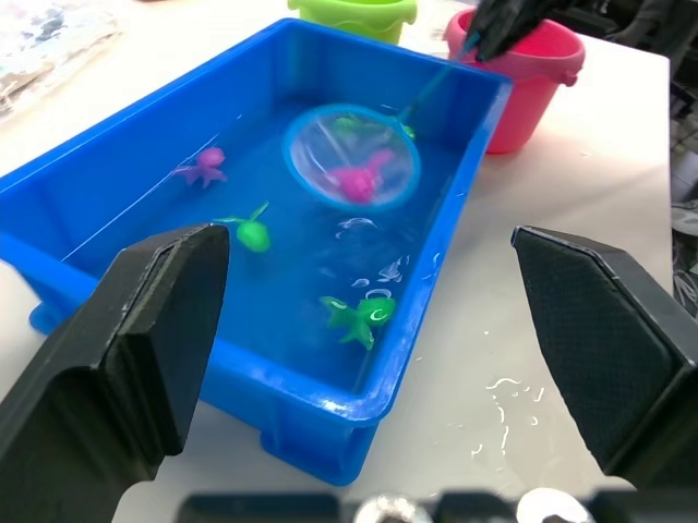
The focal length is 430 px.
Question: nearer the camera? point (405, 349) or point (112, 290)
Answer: Point (112, 290)

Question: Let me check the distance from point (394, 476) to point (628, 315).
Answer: 15.5 cm

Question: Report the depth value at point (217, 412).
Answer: 20.0 cm

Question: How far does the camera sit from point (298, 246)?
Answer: 25.7 cm

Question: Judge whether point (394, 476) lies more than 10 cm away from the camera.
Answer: Yes

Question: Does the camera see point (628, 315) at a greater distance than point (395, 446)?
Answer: No

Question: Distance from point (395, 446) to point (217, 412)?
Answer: 8.5 cm

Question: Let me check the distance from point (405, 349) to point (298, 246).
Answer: 12.1 cm

